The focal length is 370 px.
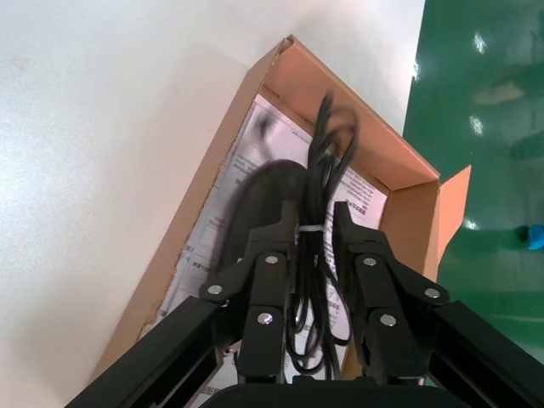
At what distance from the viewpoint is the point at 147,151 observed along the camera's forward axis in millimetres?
231

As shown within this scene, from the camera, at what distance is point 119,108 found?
228 mm

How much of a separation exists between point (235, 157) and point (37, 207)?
0.382 ft

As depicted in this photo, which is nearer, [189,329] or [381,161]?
[189,329]

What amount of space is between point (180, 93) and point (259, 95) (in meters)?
0.058

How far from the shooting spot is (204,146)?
0.250m

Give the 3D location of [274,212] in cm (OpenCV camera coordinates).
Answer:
(0.2, 0.6, 25.6)

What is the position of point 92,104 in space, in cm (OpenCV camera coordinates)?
(-10.4, -5.8, 22.1)

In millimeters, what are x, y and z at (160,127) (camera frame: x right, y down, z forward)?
(-70, -48, 238)

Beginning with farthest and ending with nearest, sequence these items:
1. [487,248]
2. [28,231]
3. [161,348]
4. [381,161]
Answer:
[487,248] > [381,161] > [28,231] > [161,348]

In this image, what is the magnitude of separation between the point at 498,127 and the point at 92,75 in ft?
6.782

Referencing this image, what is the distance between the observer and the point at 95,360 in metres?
0.199

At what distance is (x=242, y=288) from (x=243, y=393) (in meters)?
0.039

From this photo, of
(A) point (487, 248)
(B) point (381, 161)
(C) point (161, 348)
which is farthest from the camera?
(A) point (487, 248)

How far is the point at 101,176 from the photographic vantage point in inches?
8.52

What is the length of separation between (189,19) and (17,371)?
23.2 centimetres

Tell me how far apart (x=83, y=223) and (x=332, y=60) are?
236 mm

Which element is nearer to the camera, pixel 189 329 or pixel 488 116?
pixel 189 329

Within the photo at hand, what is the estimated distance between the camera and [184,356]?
8.3cm

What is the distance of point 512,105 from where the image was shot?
1942mm

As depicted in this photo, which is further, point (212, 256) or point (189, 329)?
point (212, 256)

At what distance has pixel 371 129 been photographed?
0.882 ft

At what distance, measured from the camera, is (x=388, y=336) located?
8.0cm
